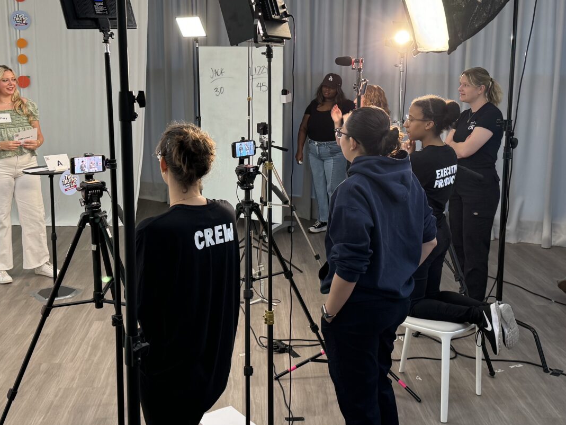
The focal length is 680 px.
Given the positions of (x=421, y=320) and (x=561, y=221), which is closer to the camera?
(x=421, y=320)

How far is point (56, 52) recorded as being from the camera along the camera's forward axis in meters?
6.07

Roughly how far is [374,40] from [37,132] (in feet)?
10.3

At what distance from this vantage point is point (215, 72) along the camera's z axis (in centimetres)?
590

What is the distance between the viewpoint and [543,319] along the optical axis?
13.7 feet

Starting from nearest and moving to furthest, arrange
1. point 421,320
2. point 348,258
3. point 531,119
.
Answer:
1. point 348,258
2. point 421,320
3. point 531,119

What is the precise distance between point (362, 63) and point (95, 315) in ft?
10.3

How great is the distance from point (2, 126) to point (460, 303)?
3.08 m

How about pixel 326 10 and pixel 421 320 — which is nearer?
pixel 421 320

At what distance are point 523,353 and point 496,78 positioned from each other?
108 inches

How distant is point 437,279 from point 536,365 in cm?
91

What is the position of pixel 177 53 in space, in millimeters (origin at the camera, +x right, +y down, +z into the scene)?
(-1064, -1608, 6736)

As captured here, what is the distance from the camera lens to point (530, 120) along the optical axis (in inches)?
225

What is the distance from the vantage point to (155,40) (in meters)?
6.77

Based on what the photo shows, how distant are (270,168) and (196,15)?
11.5ft

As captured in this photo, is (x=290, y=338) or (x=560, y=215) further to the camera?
(x=560, y=215)

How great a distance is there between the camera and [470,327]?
301 centimetres

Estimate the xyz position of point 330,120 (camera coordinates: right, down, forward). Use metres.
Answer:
(0.40, -0.78, 5.75)

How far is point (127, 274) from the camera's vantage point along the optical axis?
3.59ft

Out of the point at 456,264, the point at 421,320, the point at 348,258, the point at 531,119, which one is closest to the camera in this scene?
the point at 348,258

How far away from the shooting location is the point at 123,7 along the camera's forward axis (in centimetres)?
96

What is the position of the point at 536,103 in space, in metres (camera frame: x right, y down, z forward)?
(2.10, -0.91, 5.68)

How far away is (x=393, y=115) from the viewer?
6239 millimetres
